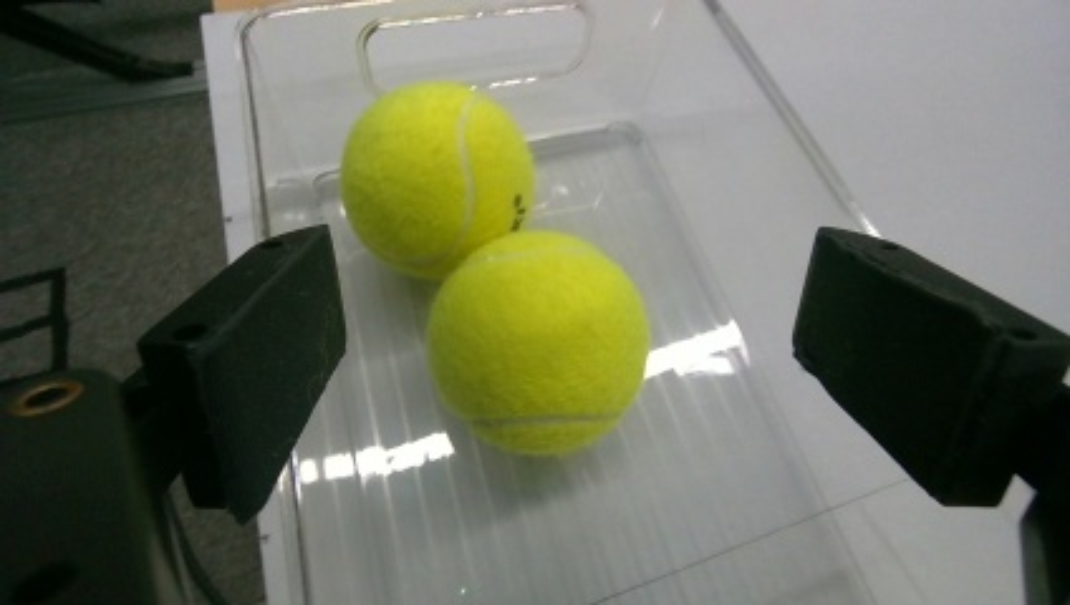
### Does the tennis ball at (536, 323) fit in 0.042 m of space side to side? (Y/N)
N

### what is distance of the tennis ball at (536, 323) to the camera
Round it.
The tennis ball at (536, 323) lies at roughly 0.14 m from the camera.

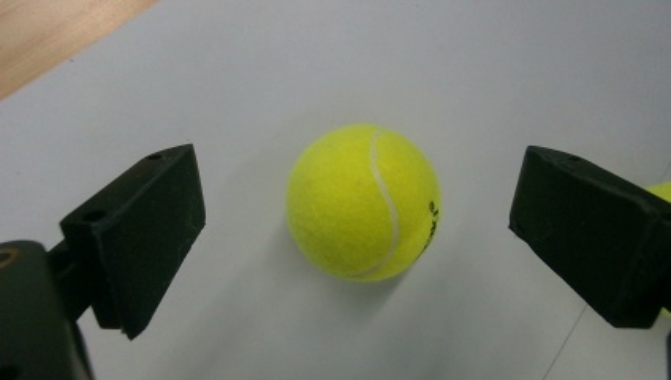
### what is distance of the tennis ball at (361, 189) to the camera
Round it.
The tennis ball at (361, 189) lies at roughly 0.12 m from the camera.

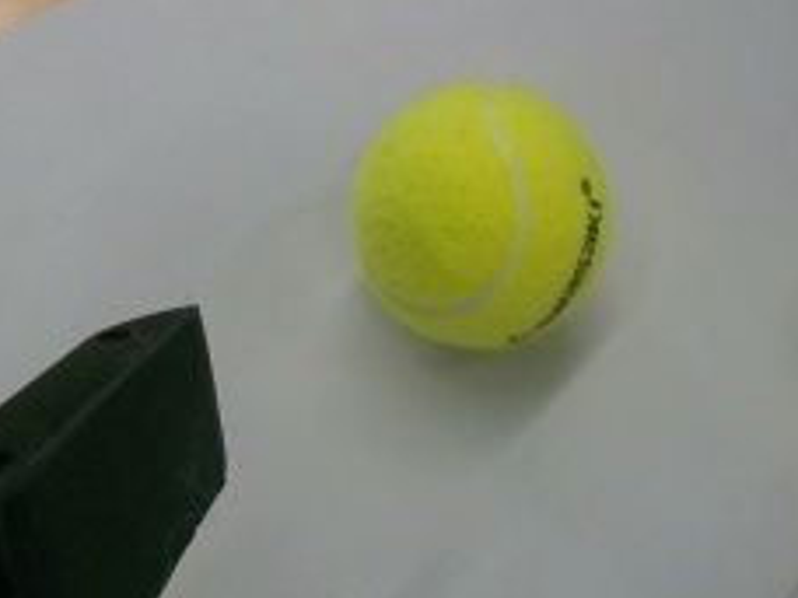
### what is distance of the tennis ball at (477, 190) to the camera
Round it.
The tennis ball at (477, 190) lies at roughly 0.17 m from the camera.

